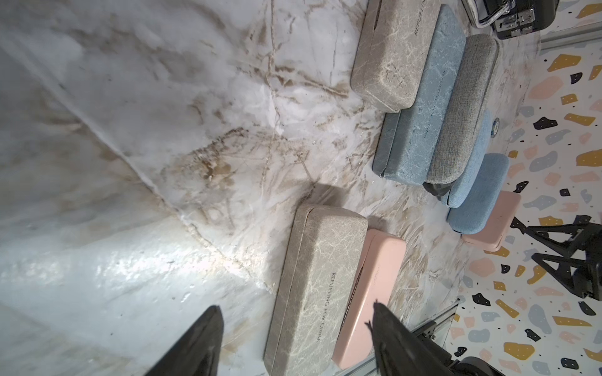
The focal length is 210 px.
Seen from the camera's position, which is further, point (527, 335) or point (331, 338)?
point (527, 335)

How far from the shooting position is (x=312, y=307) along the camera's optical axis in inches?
7.13

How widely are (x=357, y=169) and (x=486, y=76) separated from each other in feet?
0.552

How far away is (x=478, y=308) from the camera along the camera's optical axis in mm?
641

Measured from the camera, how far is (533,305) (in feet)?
1.846

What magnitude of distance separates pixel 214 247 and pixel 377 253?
0.567ft

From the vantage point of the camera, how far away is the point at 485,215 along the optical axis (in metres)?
0.381

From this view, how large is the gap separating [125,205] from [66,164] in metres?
0.029

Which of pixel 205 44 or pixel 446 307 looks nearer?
pixel 205 44

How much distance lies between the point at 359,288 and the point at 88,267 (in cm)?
22.7

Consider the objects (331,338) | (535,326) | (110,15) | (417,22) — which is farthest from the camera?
(535,326)

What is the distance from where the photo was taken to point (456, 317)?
0.679m

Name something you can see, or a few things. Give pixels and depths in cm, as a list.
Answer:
- beige case (312,286): 17.5 cm
- pink case (371,292): 24.4 cm

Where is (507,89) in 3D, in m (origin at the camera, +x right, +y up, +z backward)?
(0.471, 0.223, -0.472)

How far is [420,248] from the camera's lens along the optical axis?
1.263 ft

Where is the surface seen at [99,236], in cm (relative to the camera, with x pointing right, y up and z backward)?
(-10.6, -2.1, -11.4)

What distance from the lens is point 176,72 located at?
0.384 ft

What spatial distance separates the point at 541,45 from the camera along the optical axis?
54.0 cm
